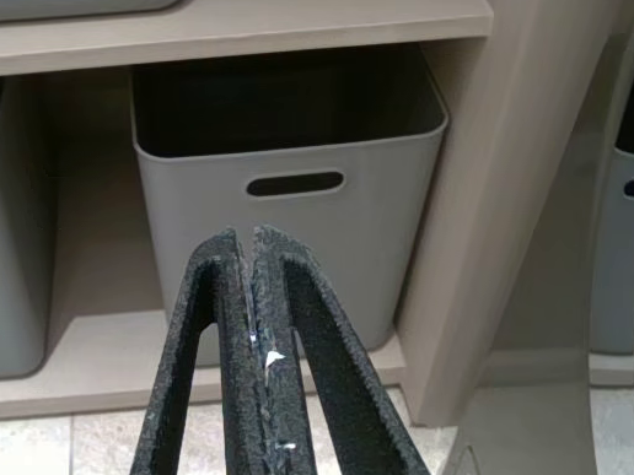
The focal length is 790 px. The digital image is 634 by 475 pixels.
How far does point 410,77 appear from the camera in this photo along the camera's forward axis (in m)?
0.74

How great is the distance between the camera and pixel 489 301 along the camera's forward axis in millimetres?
720

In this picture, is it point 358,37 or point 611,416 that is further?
point 358,37

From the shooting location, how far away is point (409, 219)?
722 millimetres

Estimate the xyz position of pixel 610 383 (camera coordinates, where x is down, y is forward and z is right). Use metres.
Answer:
(0.079, 0.457, 0.154)

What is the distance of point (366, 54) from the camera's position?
2.773ft

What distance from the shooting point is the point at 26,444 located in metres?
0.80

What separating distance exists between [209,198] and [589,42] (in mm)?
293

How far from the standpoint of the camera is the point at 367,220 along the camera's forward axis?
713 mm

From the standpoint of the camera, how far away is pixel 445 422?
85.7cm

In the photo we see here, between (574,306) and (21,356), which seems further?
(21,356)

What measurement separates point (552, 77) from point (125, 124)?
656mm

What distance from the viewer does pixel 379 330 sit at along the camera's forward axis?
0.84 meters

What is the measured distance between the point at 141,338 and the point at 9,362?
147 millimetres

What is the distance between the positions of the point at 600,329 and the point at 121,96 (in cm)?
74.5

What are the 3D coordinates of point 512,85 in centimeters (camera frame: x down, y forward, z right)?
(-10.0, 56.5, 12.6)

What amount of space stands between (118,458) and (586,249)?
0.53 meters

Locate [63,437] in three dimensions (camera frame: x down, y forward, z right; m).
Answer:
(0.212, 0.806, -0.268)

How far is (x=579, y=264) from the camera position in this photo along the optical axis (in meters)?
0.49

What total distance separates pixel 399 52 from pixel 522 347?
32.0cm

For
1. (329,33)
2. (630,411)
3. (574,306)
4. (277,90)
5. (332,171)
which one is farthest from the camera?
(277,90)

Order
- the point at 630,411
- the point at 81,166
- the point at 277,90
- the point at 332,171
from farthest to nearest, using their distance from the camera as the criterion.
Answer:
1. the point at 81,166
2. the point at 277,90
3. the point at 332,171
4. the point at 630,411

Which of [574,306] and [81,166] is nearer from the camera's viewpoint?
[574,306]
